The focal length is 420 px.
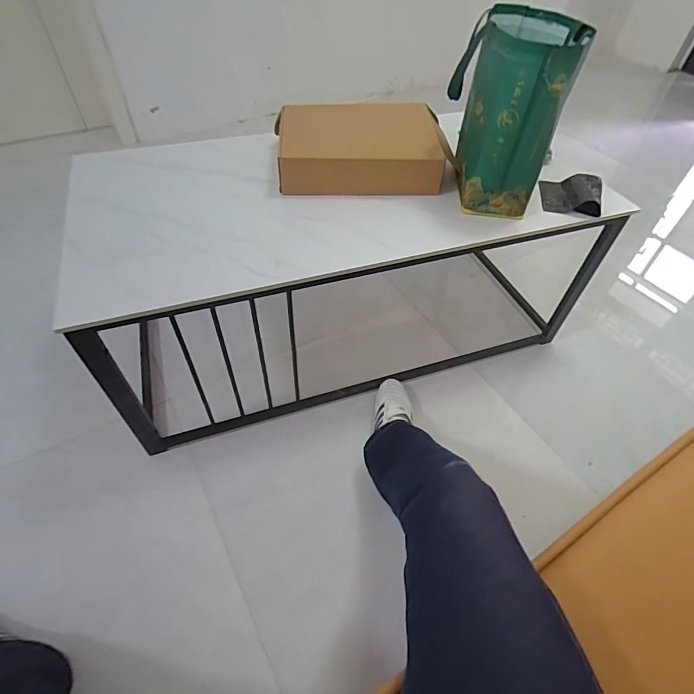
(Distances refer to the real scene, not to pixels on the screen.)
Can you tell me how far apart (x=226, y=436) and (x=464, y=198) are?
0.755 m

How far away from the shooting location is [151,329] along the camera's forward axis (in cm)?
108.4

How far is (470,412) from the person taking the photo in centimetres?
110.5

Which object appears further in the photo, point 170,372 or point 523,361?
point 523,361

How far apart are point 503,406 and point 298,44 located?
2.098 meters

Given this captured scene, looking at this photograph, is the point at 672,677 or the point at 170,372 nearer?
the point at 672,677

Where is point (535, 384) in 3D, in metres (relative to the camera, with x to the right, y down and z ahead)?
(0.543, 0.108, 1.200)

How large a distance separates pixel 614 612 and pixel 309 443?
66.9 centimetres

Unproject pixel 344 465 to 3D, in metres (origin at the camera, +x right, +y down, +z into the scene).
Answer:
(-0.005, 0.284, 0.994)

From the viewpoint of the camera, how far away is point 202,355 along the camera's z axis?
81.8cm

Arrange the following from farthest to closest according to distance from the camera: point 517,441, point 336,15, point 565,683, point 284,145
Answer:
1. point 336,15
2. point 517,441
3. point 284,145
4. point 565,683

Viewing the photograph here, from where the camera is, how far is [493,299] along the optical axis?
125.5 cm

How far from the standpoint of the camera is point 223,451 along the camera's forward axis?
3.184ft

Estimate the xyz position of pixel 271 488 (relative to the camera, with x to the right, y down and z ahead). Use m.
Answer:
(-0.176, 0.328, 0.967)

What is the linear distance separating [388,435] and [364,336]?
42.2cm

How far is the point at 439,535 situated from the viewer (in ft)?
1.619

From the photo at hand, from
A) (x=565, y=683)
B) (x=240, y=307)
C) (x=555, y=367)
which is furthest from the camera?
(x=555, y=367)

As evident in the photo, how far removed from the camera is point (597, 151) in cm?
214.0

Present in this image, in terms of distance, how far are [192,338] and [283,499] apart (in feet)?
1.430

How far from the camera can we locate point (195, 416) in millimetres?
1043

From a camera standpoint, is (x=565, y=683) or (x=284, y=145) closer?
(x=565, y=683)

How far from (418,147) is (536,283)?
773 millimetres

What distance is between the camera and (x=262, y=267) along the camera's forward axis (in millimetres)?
752
